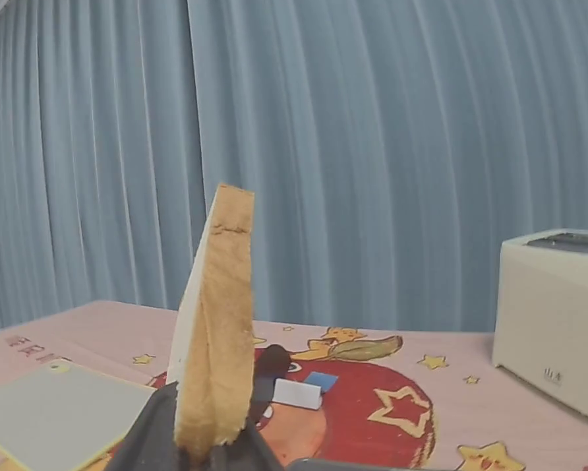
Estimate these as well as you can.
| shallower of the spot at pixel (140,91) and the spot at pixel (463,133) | The spot at pixel (463,133). |
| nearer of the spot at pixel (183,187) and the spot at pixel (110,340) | The spot at pixel (110,340). |
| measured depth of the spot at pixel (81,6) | 4.6 ft. |
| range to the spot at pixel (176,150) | 4.1 ft. |
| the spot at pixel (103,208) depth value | 4.8 ft. |
